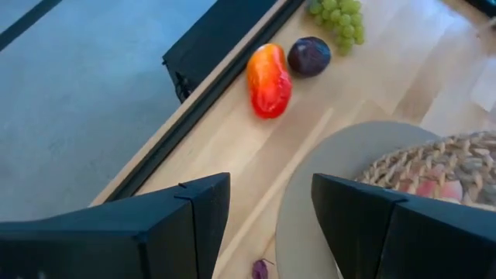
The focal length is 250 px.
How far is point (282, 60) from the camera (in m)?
0.380
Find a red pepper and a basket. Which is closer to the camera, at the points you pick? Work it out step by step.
Red pepper: at (267, 74), depth ≈ 36.3 cm
Basket: at (443, 170), depth ≈ 25.5 cm
Compare the depths: 25.5 < 36.3
Closer: basket
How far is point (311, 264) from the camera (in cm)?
34.6
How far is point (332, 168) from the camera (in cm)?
38.6
